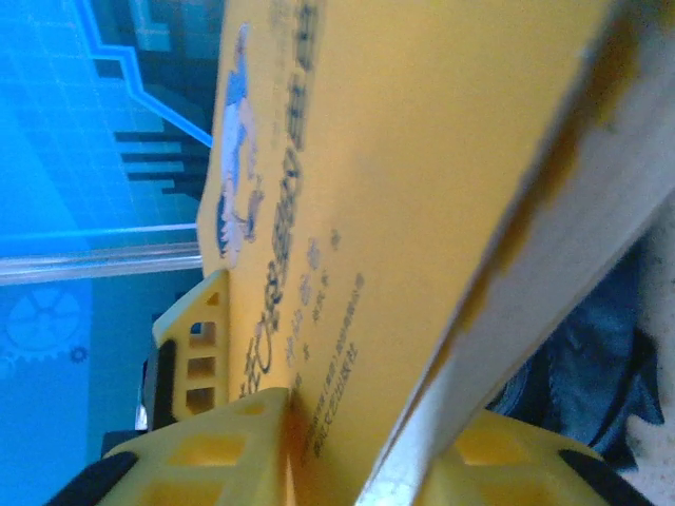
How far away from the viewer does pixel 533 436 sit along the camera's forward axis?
6.7 centimetres

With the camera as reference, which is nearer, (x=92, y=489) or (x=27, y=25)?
(x=92, y=489)

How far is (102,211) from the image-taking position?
702 millimetres

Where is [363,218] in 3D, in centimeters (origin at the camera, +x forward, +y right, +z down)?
(6.4, 0.4, -0.6)

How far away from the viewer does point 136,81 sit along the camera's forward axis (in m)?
0.51

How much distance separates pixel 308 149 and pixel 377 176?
0.03 meters

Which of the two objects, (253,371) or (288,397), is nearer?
(288,397)

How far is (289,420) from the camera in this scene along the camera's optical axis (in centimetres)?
8.8

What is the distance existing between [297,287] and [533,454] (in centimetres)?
5.3

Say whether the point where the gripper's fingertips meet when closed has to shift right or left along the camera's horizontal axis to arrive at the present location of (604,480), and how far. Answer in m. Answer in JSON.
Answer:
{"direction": "right", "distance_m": 0.035}

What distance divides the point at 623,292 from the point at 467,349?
0.535 ft

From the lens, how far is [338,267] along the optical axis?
0.07 meters

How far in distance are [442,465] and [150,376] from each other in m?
0.12

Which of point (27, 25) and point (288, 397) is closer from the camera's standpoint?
point (288, 397)

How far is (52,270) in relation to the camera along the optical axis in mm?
759

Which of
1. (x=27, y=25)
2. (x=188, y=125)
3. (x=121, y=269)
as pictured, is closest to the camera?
(x=27, y=25)

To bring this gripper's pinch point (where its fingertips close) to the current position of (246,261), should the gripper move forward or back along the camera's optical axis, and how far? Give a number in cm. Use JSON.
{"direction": "forward", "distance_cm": 4.0}

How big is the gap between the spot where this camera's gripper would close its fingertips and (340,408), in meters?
0.02

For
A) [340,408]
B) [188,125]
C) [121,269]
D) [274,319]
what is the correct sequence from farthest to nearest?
1. [121,269]
2. [188,125]
3. [274,319]
4. [340,408]

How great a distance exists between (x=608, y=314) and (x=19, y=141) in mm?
677

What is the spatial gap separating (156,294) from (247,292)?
0.76 m

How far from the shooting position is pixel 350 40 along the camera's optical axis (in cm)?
7.1

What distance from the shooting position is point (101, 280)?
803mm

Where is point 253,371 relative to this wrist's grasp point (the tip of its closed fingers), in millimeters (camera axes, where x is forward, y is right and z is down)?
(27, -26, -1)

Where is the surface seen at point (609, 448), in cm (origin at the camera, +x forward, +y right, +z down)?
(19.3, 12.8, 9.0)

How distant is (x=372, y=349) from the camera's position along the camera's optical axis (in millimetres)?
61

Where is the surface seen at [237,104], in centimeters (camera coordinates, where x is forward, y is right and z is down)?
(14.9, -3.7, -5.5)
